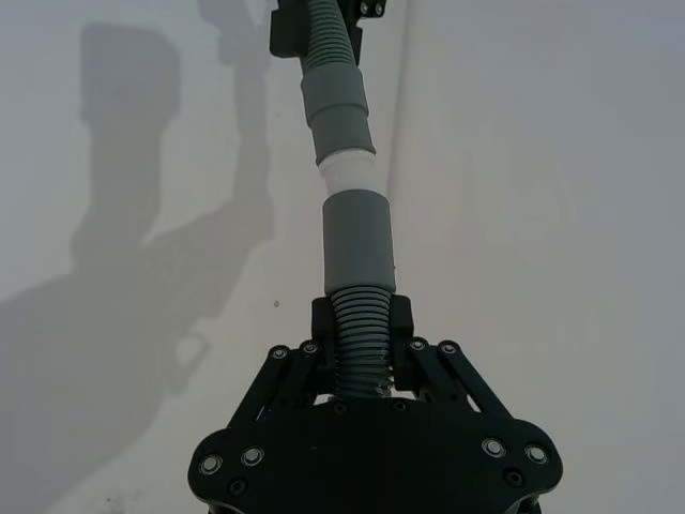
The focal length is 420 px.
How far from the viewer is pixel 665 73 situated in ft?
1.112

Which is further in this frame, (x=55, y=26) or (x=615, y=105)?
(x=615, y=105)

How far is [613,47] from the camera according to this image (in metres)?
0.362

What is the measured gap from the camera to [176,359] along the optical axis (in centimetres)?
27.6

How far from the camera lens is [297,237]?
0.328 m

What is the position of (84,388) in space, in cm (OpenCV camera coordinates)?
(-14.8, 7.4, 23.6)

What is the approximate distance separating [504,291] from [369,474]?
13.34 inches

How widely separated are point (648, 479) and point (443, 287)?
229 millimetres

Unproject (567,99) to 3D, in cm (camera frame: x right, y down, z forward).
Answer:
(20.5, -14.5, 38.2)

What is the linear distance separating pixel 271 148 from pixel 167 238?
0.314 feet

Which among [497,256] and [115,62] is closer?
[115,62]

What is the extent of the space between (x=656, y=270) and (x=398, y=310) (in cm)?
28.3

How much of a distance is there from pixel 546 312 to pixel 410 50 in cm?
28.1

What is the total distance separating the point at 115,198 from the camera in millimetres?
242

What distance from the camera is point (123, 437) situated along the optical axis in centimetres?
25.1

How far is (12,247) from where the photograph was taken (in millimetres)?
213

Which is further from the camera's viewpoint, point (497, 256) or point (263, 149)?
point (497, 256)

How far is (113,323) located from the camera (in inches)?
9.74

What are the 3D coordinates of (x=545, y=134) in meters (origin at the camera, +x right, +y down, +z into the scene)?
(0.189, -0.115, 0.393)

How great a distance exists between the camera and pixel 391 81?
396 millimetres

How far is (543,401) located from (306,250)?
248mm
